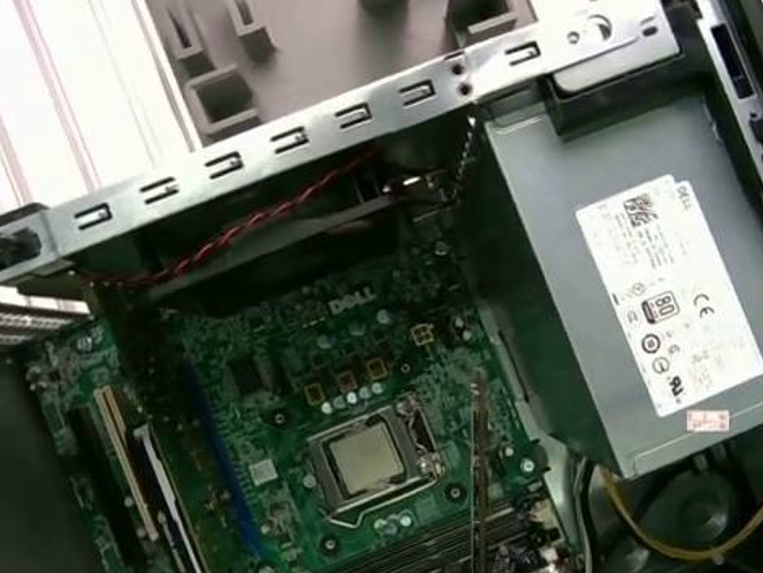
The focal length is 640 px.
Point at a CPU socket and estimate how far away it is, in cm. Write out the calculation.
Position in the image: (364, 457)
Edge pixels: (320, 488), (410, 437)
Size in the image = √((410 - 320)² + (488 - 437)²) = 103 px
Physical size ≈ 5.7 cm
Distance = focal length · physical size / size in the image = 640 · 5.7 / 103 = 35.4 cm
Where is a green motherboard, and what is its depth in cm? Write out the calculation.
Position in the image: (303, 420)
Edge pixels: (86, 515), (491, 347)
Size in the image = √((491 - 86)² + (515 - 347)²) = 438 px
Physical size ≈ 24.2 cm
Distance = focal length · physical size / size in the image = 640 · 24.2 / 438 = 35.4 cm
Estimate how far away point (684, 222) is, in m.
0.225
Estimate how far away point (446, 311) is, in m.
0.363
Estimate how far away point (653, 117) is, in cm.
22.6
